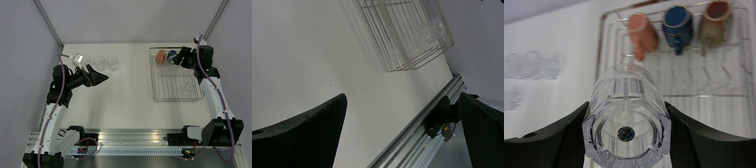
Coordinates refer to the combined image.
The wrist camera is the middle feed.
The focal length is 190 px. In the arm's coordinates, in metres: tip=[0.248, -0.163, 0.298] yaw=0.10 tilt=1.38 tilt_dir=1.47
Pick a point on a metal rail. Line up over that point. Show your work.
Metal rail: at (405, 149)
Going straight down, the gripper lands at: (286, 130)
Offset right in the picture ≈ 0.317 m
Offset up in the picture ≈ -0.026 m
Picture right, in the arm's axes = (cos(yaw), sin(yaw)) = (cos(0.10), sin(0.10)) = (0.995, 0.100)
Picture up, in the arm's axes = (-sin(yaw), cos(yaw)) = (-0.100, 0.995)
Move = offset right × picture right + offset up × picture up = 0.317 × (0.995, 0.100) + (-0.026) × (-0.100, 0.995) = (0.318, 0.006) m
New position = tip + move = (0.248, -0.163) + (0.318, 0.006) = (0.566, -0.157) m
Distance to move = √(0.318² + 0.006²) = 0.318 m
Already lined up (within 0.02 m)? 0.318 ≥ 0.02, so no
